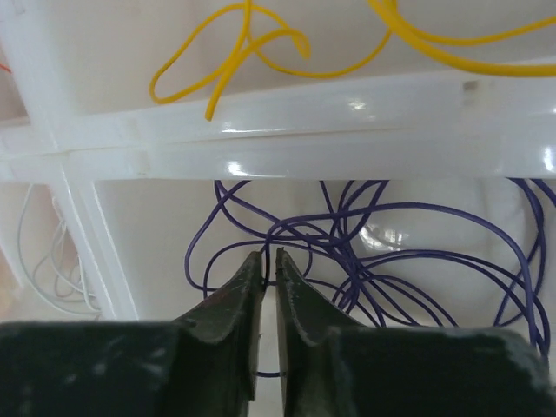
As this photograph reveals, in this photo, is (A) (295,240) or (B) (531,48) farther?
(A) (295,240)

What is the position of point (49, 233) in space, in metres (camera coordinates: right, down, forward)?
(-0.178, 0.017, 0.263)

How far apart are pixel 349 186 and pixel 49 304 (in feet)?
0.832

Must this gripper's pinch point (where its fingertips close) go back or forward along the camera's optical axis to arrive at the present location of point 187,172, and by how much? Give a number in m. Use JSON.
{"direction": "back", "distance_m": 0.050}

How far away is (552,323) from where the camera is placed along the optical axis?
13.7 centimetres

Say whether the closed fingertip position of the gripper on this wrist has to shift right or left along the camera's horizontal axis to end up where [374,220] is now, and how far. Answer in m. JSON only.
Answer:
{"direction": "right", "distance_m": 0.049}

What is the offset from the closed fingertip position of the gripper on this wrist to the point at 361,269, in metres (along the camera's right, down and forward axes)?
(0.046, 0.009, 0.021)

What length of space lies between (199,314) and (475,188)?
0.387ft

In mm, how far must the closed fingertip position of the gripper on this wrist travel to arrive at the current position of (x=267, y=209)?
42

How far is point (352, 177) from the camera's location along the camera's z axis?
0.080 meters

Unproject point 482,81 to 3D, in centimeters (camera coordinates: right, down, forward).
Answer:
(3.7, -2.3, 6.1)

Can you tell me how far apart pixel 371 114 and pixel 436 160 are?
0.016 metres

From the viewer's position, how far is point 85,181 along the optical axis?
0.118 m

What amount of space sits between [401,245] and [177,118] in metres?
0.116

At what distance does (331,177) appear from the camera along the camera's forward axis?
0.082 metres

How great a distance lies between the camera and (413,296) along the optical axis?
16.8 centimetres

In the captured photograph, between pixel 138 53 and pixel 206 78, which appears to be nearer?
pixel 138 53

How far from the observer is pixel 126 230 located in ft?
0.421

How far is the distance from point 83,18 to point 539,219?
175 mm

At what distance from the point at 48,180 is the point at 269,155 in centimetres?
9.5

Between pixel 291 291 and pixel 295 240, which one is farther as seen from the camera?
pixel 295 240

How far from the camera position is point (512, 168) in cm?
6.5

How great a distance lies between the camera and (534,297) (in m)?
0.137

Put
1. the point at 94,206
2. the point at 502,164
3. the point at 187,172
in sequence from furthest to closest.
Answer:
the point at 94,206 → the point at 187,172 → the point at 502,164

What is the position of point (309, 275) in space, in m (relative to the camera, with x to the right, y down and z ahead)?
(0.010, 0.021, 0.112)

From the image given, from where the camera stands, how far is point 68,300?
26.0 cm

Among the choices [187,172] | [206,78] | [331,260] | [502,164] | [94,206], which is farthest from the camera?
[331,260]
